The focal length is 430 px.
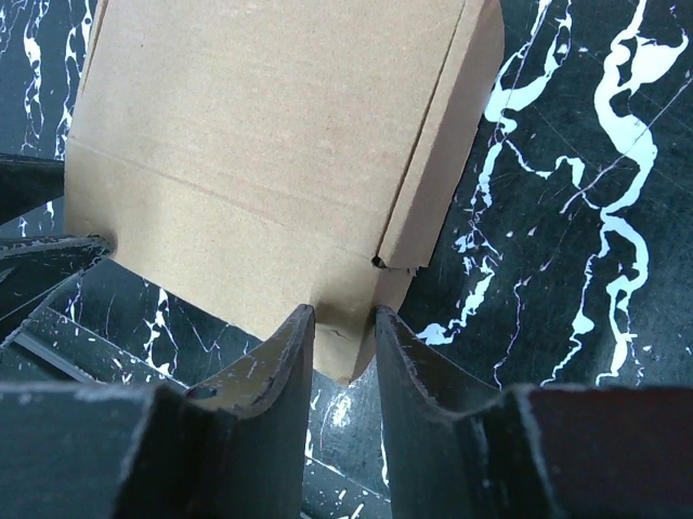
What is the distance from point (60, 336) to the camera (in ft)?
1.031

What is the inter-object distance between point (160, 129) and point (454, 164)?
123mm

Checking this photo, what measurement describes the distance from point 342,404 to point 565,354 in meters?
0.099

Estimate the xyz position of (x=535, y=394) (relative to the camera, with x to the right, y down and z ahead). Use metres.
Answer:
(0.015, 0.010, 0.034)

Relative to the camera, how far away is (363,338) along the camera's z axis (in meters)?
0.146

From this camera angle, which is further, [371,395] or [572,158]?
[371,395]

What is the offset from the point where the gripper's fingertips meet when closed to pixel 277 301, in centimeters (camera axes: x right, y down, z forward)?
(-2.5, -0.6, 0.8)

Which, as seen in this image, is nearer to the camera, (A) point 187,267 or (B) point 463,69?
(B) point 463,69

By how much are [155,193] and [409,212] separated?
4.49 inches

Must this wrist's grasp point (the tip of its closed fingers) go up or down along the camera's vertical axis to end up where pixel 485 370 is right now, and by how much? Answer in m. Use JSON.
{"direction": "down", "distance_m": 0.024}

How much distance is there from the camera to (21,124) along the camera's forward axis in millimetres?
316

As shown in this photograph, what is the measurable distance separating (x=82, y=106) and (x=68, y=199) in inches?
1.83

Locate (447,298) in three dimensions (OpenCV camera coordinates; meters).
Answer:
(0.041, 0.015, 0.179)

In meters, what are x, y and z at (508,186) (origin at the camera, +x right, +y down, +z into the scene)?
(0.063, -0.031, 0.170)

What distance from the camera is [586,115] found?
159 mm

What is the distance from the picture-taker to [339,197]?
142mm

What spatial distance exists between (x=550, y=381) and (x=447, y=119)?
0.347 ft

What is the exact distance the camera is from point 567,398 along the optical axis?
1.33 inches

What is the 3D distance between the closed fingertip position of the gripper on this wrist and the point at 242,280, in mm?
45

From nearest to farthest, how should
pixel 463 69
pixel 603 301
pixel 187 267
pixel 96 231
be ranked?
pixel 463 69, pixel 603 301, pixel 187 267, pixel 96 231

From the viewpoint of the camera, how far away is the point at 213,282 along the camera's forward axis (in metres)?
0.172

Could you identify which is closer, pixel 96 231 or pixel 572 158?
pixel 572 158

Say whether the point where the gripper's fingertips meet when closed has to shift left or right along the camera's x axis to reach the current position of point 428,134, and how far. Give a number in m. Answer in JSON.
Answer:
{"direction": "right", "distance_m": 0.026}

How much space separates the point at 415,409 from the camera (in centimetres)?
6.6

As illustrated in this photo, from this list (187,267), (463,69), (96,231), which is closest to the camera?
(463,69)

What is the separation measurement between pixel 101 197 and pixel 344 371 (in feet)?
0.472

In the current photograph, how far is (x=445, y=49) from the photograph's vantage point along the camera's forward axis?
0.129 m
